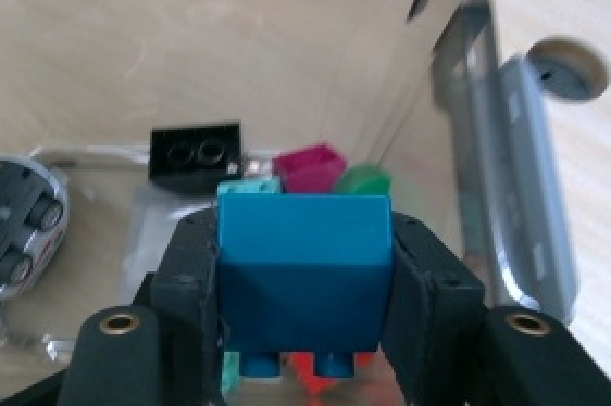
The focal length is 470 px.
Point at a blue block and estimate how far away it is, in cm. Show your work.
Position in the image: (303, 265)
Edge pixels: (303, 350), (306, 196)
Span in pixels = sqrt((306 - 303)^2 + (350 - 196)^2) = 154 px
Actual span ≈ 3.0 cm
Depth = focal length * actual span / span in pixels = 470 * 3.0 / 154 = 9.2 cm
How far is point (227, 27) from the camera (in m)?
0.309
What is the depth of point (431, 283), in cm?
7.3
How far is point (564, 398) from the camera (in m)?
0.054
